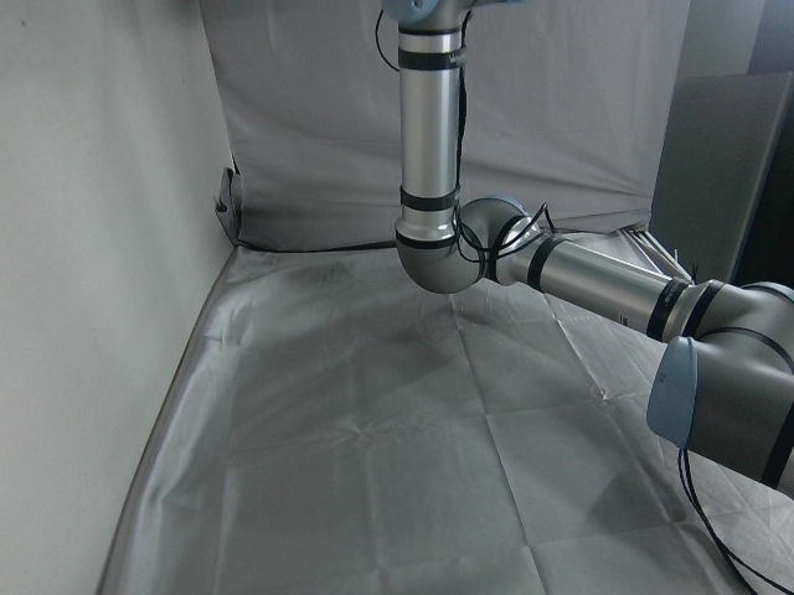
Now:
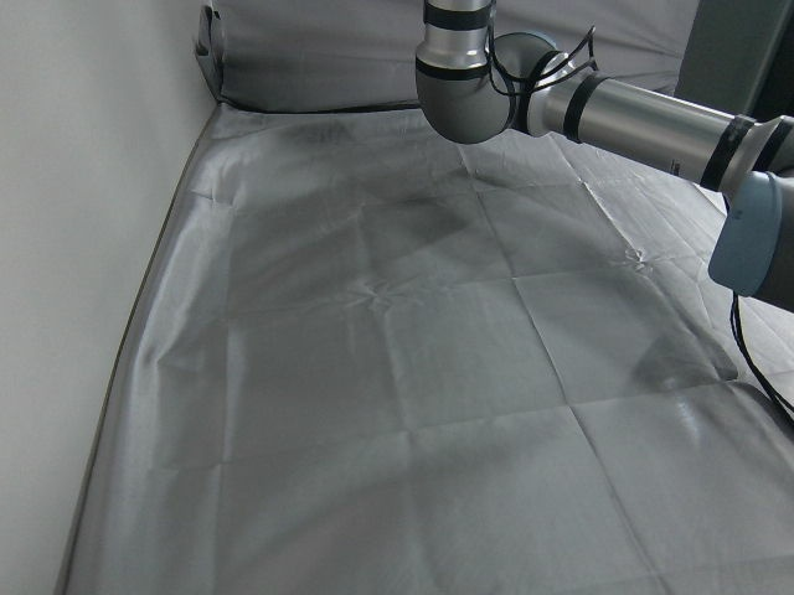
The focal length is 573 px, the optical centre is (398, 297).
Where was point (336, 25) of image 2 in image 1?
[340, 177]
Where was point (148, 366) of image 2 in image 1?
[153, 505]
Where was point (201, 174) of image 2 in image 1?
[214, 318]
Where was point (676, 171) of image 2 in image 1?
[625, 322]
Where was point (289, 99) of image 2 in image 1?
[298, 240]
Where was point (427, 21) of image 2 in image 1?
[403, 203]
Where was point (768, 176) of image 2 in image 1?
[688, 342]
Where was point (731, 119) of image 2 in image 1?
[668, 281]
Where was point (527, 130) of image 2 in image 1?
[498, 280]
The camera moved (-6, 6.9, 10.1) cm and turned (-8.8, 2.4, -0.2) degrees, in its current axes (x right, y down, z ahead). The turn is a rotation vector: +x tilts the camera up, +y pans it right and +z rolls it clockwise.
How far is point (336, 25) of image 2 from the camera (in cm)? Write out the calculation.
Match in image 1: (340, 177)
Lens distortion: small
Without the rotation = (340, 177) rotated by (8.8, -2.4, 0.2) degrees = (313, 80)
Shift in y = 80 - 25 = 55 px
Pixels from centre = 80 - 297 = -217 px
Depth = (focal length × move down - pixels from centre × move ahead) / shift = (573 × 6.9 - (-217) × 10.1) / 55 = (3953.7 - (-2191.7)) / 55 = 6145.4 / 55 = 111.7 cm
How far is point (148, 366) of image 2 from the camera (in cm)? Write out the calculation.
Match in image 1: (153, 505)
Lens distortion: small
Without the rotation = (153, 505) rotated by (8.8, -2.4, 0.2) degrees = (135, 412)
Shift in y = 412 - 366 = 46 px
Pixels from centre = 412 - 297 = 115 px
Depth = (focal length × move down - pixels from centre × move ahead) / shift = (573 × 6.9 - 115 × 10.1) / 46 = (3953.7 - 1161.5) / 46 = 2792.2 / 46 = 60.7 cm
